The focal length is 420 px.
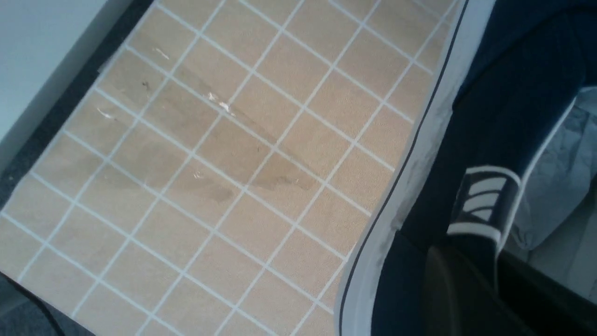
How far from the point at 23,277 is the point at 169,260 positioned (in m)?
0.110

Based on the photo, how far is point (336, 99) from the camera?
0.324 meters

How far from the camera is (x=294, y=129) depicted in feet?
1.060

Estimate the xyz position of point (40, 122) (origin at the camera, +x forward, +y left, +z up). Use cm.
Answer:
(32.1, 19.7, 3.9)

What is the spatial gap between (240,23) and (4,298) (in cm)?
27.6

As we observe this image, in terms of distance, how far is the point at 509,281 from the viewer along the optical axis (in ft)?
0.314

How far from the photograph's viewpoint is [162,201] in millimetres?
319

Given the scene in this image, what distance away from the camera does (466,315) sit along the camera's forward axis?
3.14 inches

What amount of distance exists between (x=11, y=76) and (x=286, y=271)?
249 millimetres

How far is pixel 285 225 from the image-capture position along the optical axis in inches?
12.67

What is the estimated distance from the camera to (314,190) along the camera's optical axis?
0.323m

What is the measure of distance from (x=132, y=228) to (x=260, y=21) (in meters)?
0.185

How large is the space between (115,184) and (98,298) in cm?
8.7

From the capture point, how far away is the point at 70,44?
0.311 meters

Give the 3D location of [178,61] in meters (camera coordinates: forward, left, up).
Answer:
(0.321, 0.092, 0.085)

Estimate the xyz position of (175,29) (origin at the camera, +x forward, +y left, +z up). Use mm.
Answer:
(320, 95, 109)

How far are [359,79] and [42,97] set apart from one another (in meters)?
0.237

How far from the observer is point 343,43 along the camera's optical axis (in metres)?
0.324
